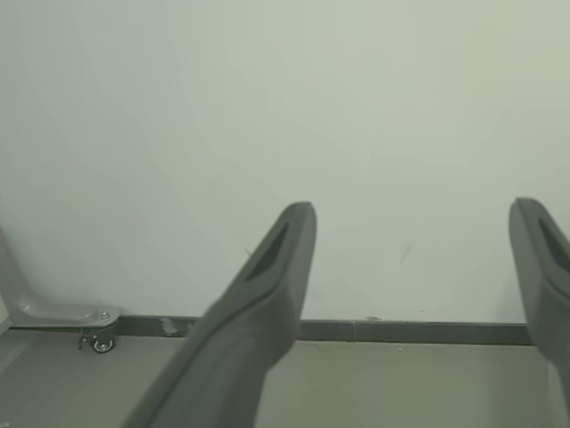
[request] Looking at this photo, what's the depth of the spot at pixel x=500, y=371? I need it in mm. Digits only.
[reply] 798
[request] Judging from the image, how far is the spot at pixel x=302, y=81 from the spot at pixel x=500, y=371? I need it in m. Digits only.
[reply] 0.586
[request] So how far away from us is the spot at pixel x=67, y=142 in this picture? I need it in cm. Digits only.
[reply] 92.4
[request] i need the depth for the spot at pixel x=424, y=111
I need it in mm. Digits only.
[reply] 696
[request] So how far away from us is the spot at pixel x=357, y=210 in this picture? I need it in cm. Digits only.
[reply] 80.6
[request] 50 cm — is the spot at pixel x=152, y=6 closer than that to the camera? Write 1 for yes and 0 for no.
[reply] 0
